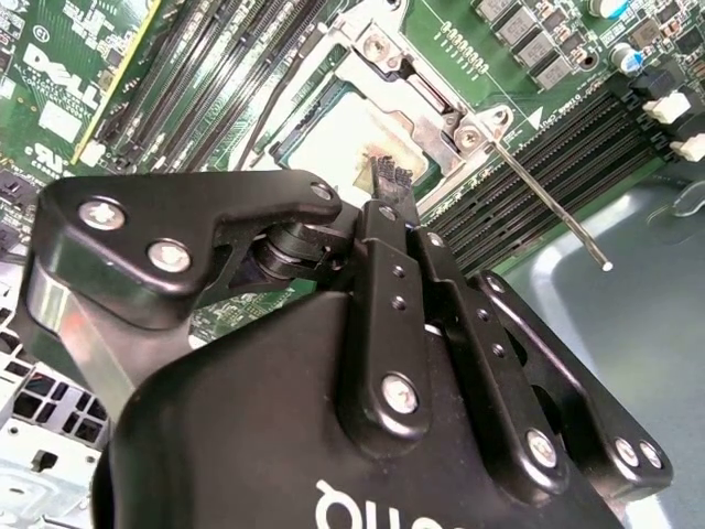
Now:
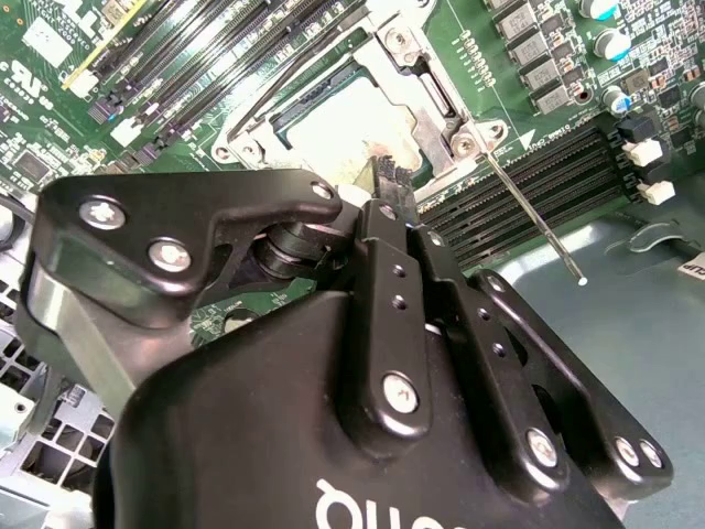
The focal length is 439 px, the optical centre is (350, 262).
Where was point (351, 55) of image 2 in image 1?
[334, 73]
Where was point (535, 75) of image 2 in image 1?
[529, 51]
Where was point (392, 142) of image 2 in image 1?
[393, 150]
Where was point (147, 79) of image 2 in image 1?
[149, 137]
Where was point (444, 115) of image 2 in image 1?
[441, 112]
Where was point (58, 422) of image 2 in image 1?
hidden
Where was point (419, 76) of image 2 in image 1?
[406, 79]
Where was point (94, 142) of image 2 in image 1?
hidden
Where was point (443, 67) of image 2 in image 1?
[429, 65]
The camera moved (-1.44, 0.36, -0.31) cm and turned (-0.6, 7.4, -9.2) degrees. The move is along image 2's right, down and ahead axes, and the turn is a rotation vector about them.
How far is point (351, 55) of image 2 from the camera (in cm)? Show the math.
Same point in image 1: (334, 73)
Lens distortion: small
With the camera's turn undone = (334, 73) rotated by (0.6, -7.4, 9.2) degrees = (308, 61)
Disparity in x = 308 - 351 = -43 px
Pixels from centre = 308 - 350 = -42 px
Depth = (focal length * move right - pixels from centre * move ahead) / disparity = (439 * (-1.44) - (-42) * (-0.31)) / (-43) = (-632.16 - 13.02) / (-43) = -645.18 / (-43) = 15.0 cm
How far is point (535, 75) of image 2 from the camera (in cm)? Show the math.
Same point in image 1: (529, 51)
Lens distortion: small
With the camera's turn undone = (529, 51) rotated by (0.6, -7.4, 9.2) degrees = (497, 81)
Disparity in x = 497 - 535 = -38 px
Pixels from centre = 497 - 350 = 147 px
Depth = (focal length * move right - pixels from centre * move ahead) / disparity = (439 * (-1.44) - 147 * (-0.31)) / (-38) = (-632.16 - (-45.57)) / (-38) = -586.59 / (-38) = 15.4 cm
